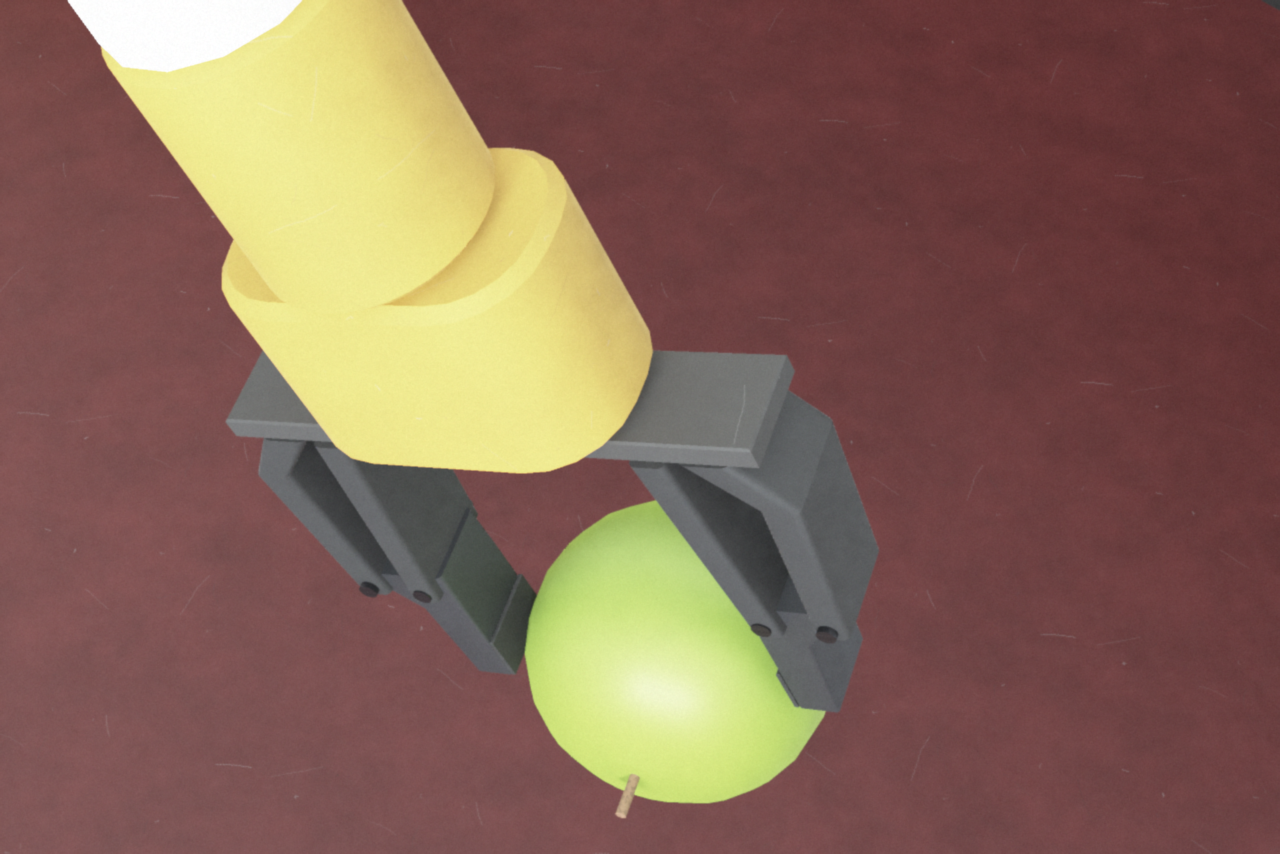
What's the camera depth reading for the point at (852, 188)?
Looks like 6.9 feet.
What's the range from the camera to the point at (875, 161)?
Maybe 7.0 feet.
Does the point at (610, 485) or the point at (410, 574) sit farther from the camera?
The point at (610, 485) lies farther out.
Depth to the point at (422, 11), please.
7.4 feet, roughly.
